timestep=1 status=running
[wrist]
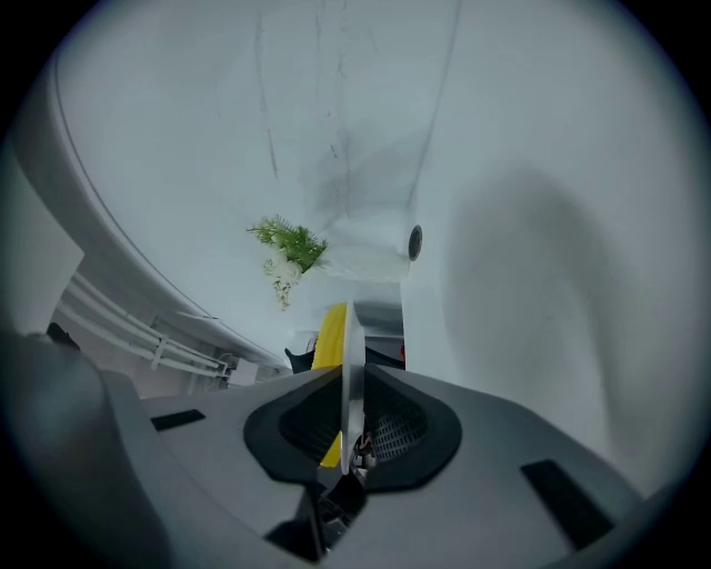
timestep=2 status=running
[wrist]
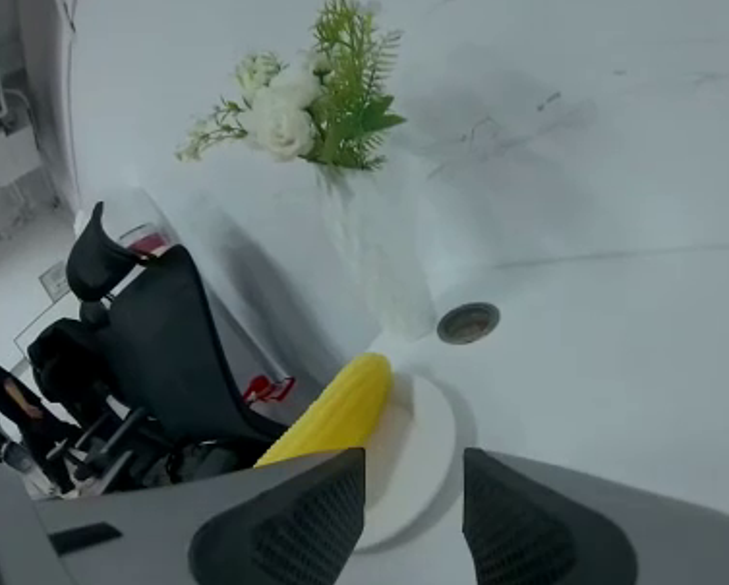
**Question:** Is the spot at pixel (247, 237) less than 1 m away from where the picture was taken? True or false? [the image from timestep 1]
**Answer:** True.

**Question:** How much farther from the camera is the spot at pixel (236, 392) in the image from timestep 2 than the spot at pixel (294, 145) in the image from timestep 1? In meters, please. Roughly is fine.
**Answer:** 0.43 m.

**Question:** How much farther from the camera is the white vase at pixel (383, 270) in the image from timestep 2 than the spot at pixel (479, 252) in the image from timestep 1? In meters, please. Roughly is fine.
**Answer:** 0.14 m.

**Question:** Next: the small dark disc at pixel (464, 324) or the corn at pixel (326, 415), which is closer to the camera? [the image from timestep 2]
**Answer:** The corn.

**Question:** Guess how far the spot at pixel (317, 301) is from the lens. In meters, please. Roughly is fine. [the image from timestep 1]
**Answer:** About 0.84 m.

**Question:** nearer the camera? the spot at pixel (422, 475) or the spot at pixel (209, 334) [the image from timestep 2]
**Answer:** The spot at pixel (422, 475).

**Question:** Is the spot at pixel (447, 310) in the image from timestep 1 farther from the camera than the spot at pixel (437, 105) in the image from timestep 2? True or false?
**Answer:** False.

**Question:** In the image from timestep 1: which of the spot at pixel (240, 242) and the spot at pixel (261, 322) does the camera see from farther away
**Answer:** The spot at pixel (261, 322).

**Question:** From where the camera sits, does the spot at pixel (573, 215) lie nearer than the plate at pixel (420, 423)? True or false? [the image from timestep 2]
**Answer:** False.

